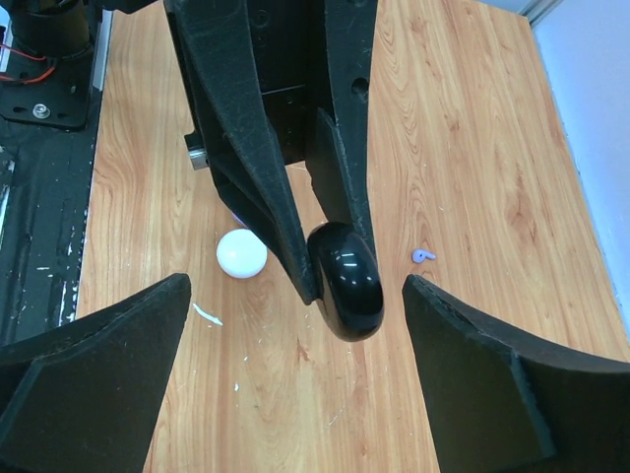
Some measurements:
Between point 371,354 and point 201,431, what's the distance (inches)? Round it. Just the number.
7

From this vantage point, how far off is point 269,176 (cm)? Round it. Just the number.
15

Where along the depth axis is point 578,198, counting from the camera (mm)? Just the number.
619

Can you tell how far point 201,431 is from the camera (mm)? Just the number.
330

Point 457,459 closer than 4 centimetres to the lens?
No

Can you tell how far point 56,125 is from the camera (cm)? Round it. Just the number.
36

